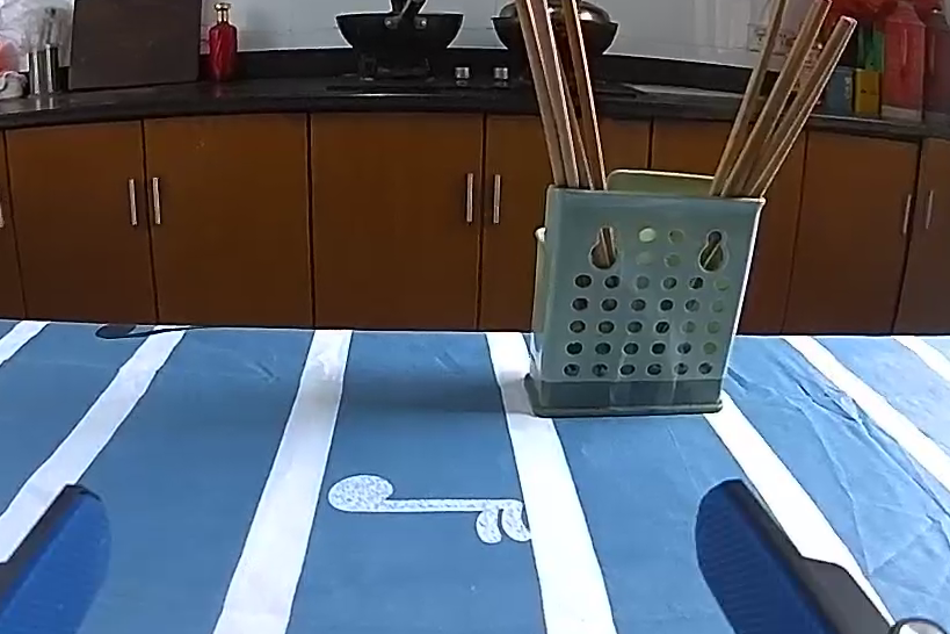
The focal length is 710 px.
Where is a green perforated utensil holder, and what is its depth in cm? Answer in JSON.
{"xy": [637, 331], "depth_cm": 42.1}
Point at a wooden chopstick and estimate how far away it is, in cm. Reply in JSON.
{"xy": [733, 143], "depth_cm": 38.3}
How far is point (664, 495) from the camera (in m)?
0.35
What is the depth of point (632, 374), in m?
0.43
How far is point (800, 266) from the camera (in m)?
1.61
